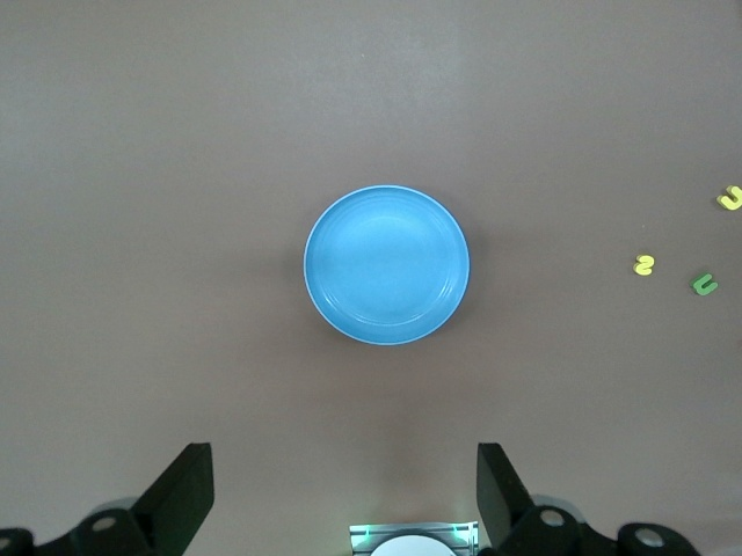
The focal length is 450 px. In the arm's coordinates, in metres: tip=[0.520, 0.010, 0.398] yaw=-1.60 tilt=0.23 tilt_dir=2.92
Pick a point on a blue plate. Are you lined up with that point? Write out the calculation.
Blue plate: at (388, 264)
Going straight down, the gripper lands at: (379, 231)
Error right in the picture ≈ 0.010 m
Error up in the picture ≈ -0.041 m
Picture right, in the arm's axes = (cos(yaw), sin(yaw)) = (cos(-1.60), sin(-1.60)) = (-0.029, -1.000)
Picture up, in the arm's axes = (-sin(yaw), cos(yaw)) = (1.000, -0.029)
Move = error right × picture right + error up × picture up = 0.010 × (-0.029, -1.000) + (-0.041) × (1.000, -0.029) = (-0.041, -0.009) m
Goal = tip + move = (0.520, 0.010) + (-0.041, -0.009) = (0.479, 0.001) m
Length of the move = √((-0.041)² + (-0.009)²) = 0.042 m
Lined up (within 0.02 m)? 0.042 ≥ 0.02, so no
